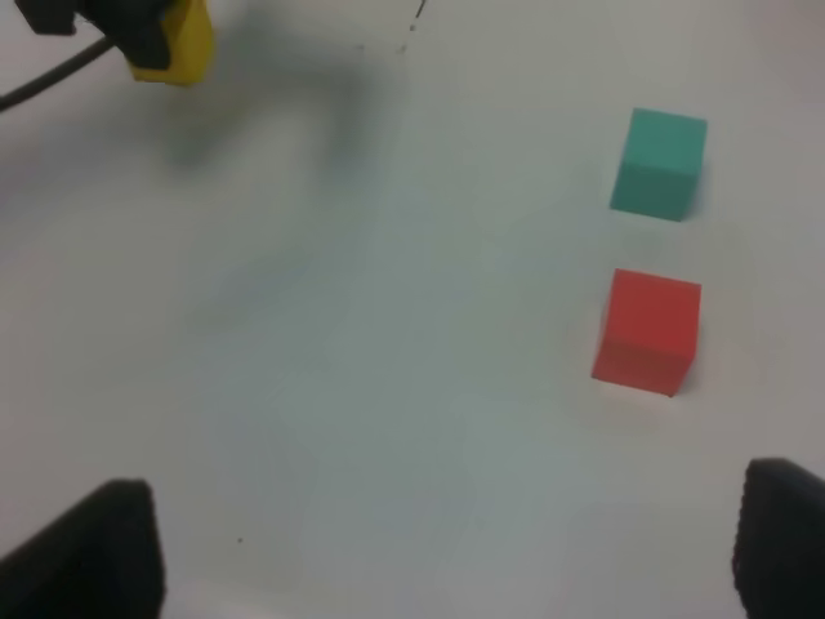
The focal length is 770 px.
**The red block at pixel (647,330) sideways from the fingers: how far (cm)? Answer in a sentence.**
Compared with the fingertips, the red block at pixel (647,330) sits off to the side by 10.3 cm to the right.

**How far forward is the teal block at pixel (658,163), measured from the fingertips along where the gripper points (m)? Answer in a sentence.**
Projected onto the approach axis, the distance from the fingertips to the teal block at pixel (658,163) comes to 0.307 m.

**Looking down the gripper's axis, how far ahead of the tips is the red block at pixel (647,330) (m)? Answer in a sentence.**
The approach depth from the fingertips to the red block at pixel (647,330) is about 0.221 m.

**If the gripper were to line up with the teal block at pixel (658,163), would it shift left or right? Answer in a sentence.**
With respect to the fingers, the teal block at pixel (658,163) is located on the right.

